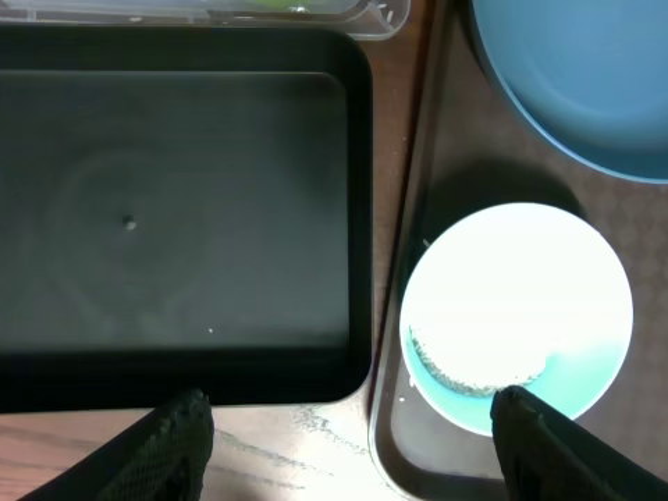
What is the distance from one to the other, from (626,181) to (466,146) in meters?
0.102

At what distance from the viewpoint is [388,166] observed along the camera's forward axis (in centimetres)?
26.1

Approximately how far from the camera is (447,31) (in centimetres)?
25.5

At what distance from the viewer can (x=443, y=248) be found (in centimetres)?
23.3

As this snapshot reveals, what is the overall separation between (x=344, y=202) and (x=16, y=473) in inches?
10.11

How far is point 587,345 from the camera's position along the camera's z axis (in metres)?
0.242

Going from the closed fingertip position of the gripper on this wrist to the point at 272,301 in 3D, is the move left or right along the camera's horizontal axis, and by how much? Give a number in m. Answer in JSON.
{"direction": "left", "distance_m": 0.038}

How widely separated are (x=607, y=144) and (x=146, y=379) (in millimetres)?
301

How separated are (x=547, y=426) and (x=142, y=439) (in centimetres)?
6.5

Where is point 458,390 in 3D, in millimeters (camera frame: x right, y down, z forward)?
(72, 80, 256)

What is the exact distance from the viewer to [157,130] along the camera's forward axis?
0.840 ft

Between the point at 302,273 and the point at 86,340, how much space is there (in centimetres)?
13.1

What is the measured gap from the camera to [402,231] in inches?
10.38

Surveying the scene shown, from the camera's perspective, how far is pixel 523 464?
7.6 cm

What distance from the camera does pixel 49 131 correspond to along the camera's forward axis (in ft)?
0.835

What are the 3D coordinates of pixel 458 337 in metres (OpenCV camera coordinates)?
(0.072, 0.050, 0.259)

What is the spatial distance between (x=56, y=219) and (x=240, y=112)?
12.0 cm

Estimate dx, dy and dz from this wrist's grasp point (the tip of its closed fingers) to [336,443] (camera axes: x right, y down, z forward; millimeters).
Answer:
(-1, 85, 184)

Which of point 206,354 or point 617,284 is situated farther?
point 206,354

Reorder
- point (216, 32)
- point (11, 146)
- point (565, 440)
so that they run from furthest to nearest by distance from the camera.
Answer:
point (11, 146), point (216, 32), point (565, 440)

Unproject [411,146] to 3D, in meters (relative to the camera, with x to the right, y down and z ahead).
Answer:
(0.045, -0.060, 0.261)

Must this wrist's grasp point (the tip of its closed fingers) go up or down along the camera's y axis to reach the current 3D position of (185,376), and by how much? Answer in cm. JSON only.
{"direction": "down", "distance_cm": 4.0}

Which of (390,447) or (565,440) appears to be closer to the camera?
(565,440)

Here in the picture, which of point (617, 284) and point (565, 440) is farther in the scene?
point (617, 284)

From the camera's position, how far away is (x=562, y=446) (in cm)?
6.6

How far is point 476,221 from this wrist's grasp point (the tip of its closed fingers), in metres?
0.154

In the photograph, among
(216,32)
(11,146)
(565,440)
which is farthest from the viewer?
(11,146)
